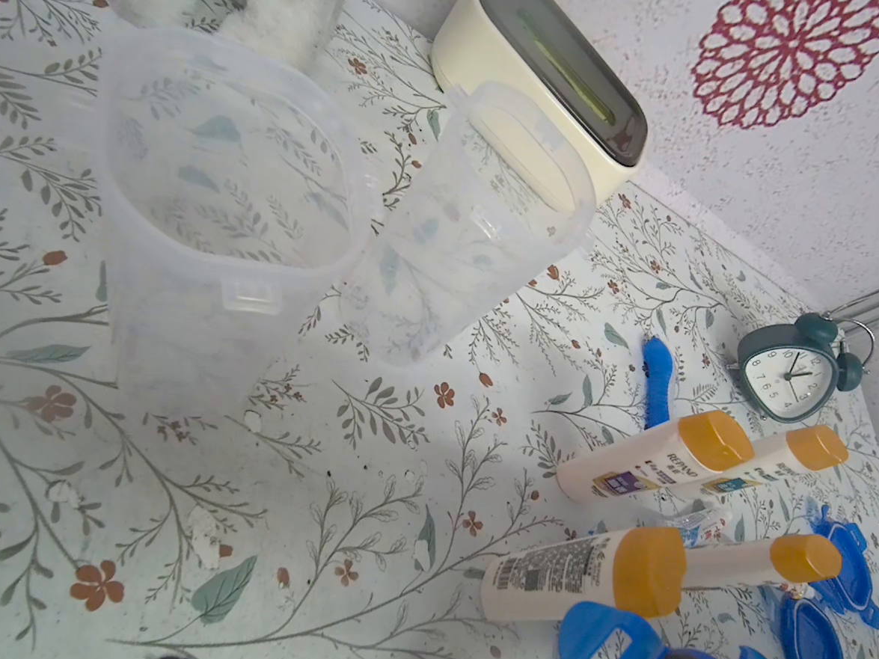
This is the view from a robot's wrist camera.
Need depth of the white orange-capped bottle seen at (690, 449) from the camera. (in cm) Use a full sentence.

In this image, the depth of the white orange-capped bottle seen at (690, 449) is roughly 29.1 cm.

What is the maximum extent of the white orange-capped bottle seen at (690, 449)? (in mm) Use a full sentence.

Along its longest axis, the white orange-capped bottle seen at (690, 449) measures 118 mm.

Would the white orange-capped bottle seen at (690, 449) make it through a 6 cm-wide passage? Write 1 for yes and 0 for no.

1

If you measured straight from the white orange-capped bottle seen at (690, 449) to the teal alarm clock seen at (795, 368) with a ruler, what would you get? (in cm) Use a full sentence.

A string stretched from the white orange-capped bottle seen at (690, 449) to the teal alarm clock seen at (795, 368) would measure 30.9 cm.

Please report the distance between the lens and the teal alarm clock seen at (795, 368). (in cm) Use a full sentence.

The teal alarm clock seen at (795, 368) appears at a camera distance of 50.6 cm.

